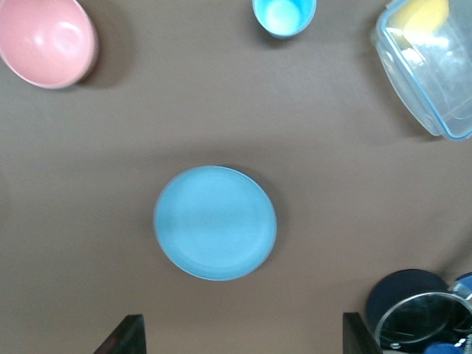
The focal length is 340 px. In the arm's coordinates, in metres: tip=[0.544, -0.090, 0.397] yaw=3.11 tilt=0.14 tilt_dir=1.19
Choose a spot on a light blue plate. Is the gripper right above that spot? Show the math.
Light blue plate: at (216, 220)
Spot straight below the gripper: (269, 171)
Offset right in the image ~ -0.092 m
Offset up in the image ~ -0.083 m
Image right, in the arm's axes = (cos(yaw), sin(yaw)) = (cos(3.11), sin(3.11)) = (-1.000, 0.032)
Image up, in the arm's axes = (-sin(yaw), cos(yaw)) = (-0.032, -1.000)
Move = offset right * image right + offset up * image up = -0.092 * (-1.000, 0.032) + (-0.083) * (-0.032, -1.000) = (0.095, 0.080) m
Goal = tip + move = (0.544, -0.090) + (0.095, 0.080) = (0.639, -0.010) m
Distance to move = sqrt(0.095**2 + 0.080**2) = 0.124 m
Lined up (within 0.02 m)? 0.124 >= 0.02, so no
